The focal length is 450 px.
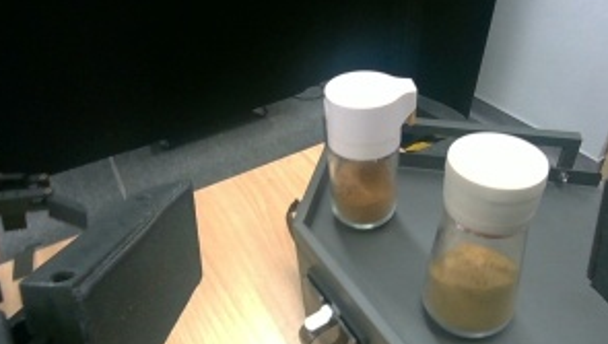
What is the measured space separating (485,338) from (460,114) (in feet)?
6.18

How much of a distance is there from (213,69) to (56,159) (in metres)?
0.63

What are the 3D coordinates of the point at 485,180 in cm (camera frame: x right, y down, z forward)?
(9.6, 0.4, 22.9)

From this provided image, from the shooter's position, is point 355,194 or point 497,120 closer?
point 355,194

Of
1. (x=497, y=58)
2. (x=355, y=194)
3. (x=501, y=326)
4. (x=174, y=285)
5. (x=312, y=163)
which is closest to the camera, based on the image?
(x=174, y=285)

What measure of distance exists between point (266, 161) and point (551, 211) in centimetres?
142.5

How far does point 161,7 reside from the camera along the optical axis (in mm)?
1581

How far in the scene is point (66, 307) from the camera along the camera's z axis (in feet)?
0.21

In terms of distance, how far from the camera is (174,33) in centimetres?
164.9

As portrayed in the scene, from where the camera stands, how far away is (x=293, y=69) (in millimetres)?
1981

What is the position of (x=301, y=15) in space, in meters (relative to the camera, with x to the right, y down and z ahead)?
(-0.005, -0.648, 1.867)

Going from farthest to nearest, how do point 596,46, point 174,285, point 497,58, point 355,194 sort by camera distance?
1. point 497,58
2. point 596,46
3. point 355,194
4. point 174,285

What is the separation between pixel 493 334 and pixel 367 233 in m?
0.14

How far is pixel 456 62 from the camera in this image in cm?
192.6

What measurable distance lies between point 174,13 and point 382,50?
999 mm

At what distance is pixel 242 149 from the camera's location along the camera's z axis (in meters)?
1.85

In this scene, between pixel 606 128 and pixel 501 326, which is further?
pixel 606 128

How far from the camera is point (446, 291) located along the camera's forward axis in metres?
0.29

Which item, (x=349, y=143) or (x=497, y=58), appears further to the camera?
(x=497, y=58)

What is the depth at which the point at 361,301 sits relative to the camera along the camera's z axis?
31.5 cm

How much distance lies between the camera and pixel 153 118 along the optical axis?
1.77 m

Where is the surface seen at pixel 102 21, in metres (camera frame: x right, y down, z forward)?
(-0.640, -0.482, 1.510)

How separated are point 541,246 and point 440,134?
13.6 cm
